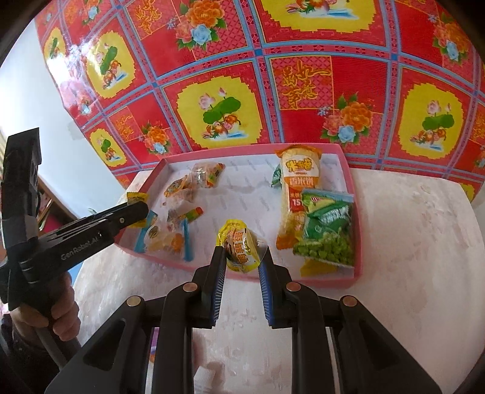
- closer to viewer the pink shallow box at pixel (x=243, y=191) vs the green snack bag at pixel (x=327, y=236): the green snack bag
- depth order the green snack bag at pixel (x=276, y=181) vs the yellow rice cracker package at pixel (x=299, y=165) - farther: the green snack bag
